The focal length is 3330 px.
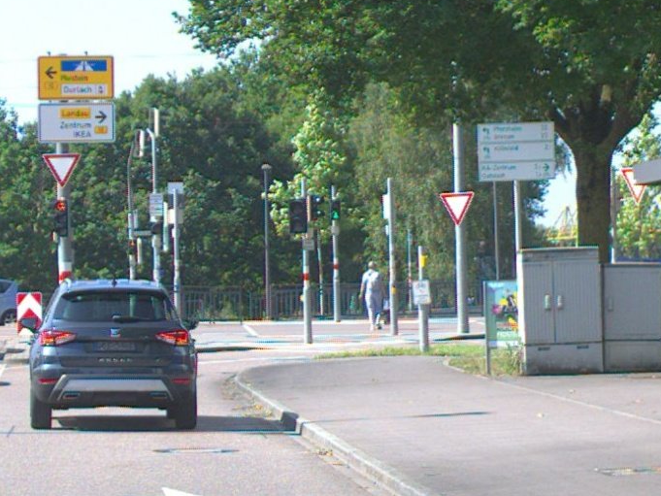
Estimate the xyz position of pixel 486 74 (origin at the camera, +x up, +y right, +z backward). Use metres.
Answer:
(2.46, 2.22, -47.44)

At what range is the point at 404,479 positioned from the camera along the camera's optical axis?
2539 cm

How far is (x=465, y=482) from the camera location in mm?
23659

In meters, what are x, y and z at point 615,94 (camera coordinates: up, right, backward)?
(2.10, 3.94, -46.02)

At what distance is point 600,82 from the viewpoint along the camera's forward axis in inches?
1771

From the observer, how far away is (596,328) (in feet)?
140

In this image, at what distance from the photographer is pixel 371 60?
4581cm

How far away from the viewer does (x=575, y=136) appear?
1720 inches

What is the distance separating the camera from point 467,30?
4422cm

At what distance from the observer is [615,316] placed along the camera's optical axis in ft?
140

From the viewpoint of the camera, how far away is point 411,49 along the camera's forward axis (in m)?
44.4

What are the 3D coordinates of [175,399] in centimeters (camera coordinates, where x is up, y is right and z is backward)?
(-151, -156, -3343)
